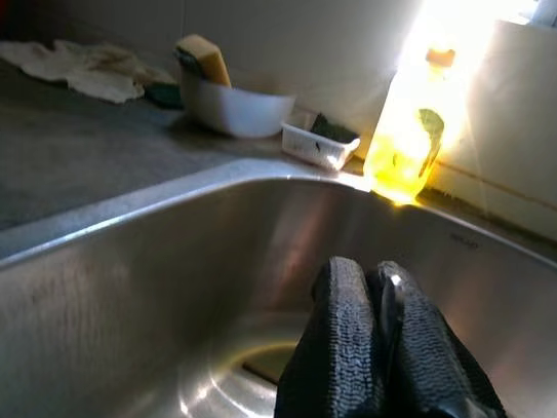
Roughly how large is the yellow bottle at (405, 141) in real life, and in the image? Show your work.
Actual span ≈ 14.8 cm
Endpoints: (387, 198), (436, 51)
Span in pixels = √((436 − 387)² + (198 − 51)²) = 155 px
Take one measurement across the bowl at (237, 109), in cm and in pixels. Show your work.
Actual span ≈ 10.7 cm
Endpoints: (182, 97), (282, 120)
Span in pixels = √((282 − 182)² + (120 − 97)²) = 103 px
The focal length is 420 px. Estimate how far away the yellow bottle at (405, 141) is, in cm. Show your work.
Depth = focal length × actual span ÷ span in pixels = 420 × 14.8 ÷ 155 = 40.1 cm
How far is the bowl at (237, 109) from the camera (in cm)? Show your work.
Depth = focal length × actual span ÷ span in pixels = 420 × 10.7 ÷ 103 = 43.6 cm
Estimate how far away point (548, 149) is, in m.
0.417
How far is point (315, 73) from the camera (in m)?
0.486
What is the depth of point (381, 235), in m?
0.445
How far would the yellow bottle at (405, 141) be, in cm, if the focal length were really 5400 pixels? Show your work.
Depth = focal length × actual span ÷ span in pixels = 5400 × 14.8 ÷ 155 = 515.6 cm
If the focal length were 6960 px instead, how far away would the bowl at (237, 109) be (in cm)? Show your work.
Depth = focal length × actual span ÷ span in pixels = 6960 × 10.7 ÷ 103 = 723.0 cm
